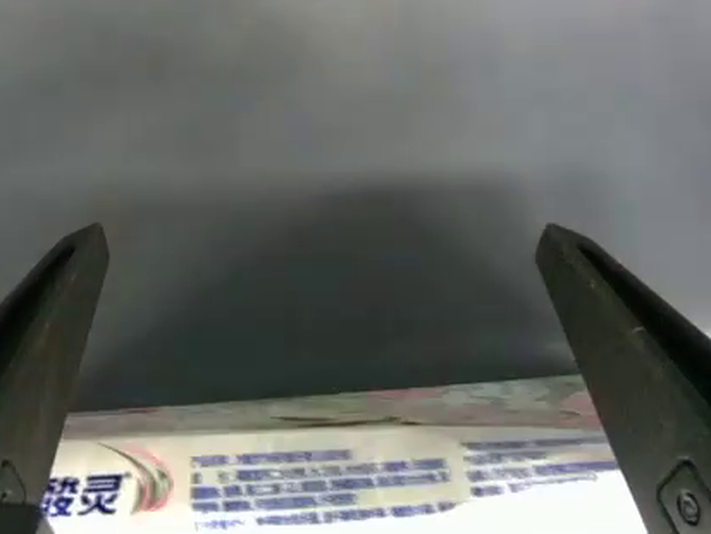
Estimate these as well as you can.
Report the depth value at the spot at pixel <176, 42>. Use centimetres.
19.4 cm.
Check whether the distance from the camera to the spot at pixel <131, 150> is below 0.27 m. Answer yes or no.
Yes.
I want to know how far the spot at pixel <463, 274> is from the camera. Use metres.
0.203 m.
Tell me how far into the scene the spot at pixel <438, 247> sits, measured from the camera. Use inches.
8.0 in.
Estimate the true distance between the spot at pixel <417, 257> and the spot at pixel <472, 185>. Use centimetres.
3.5 cm.
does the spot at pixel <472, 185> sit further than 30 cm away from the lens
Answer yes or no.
No.
